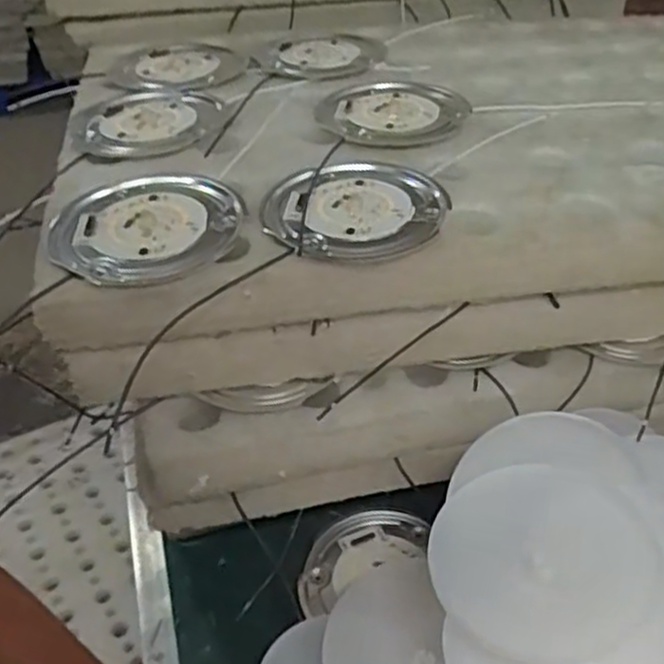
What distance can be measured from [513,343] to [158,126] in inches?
10.93

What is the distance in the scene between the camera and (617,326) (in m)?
0.45

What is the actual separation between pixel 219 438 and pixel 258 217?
0.12 m

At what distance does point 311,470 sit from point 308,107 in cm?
26.1

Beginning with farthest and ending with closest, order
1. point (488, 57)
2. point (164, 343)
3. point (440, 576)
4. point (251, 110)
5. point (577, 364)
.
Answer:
point (488, 57)
point (251, 110)
point (577, 364)
point (164, 343)
point (440, 576)

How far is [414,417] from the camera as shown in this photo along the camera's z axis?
0.43 metres

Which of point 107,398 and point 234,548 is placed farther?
point 234,548

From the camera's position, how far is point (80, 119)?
0.53 metres

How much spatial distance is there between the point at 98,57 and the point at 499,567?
51.1 cm

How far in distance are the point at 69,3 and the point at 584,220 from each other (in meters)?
0.49

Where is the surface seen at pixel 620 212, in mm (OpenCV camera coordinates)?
(172, -71, 434)

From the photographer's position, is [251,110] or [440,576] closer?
[440,576]

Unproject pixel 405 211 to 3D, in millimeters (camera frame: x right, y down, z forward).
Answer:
(41, -67, 409)

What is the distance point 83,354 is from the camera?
15.88 inches

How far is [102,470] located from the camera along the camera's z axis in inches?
56.46

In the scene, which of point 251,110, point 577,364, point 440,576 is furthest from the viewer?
point 251,110

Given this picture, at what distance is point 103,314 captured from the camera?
1.288 feet

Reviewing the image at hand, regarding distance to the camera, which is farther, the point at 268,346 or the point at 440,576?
the point at 268,346

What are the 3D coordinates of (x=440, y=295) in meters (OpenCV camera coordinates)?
(0.060, -0.020, 0.409)

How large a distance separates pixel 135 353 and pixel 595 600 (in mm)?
267

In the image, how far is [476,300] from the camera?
0.42m

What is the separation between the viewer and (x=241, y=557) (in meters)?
0.49

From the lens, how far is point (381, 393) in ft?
1.43
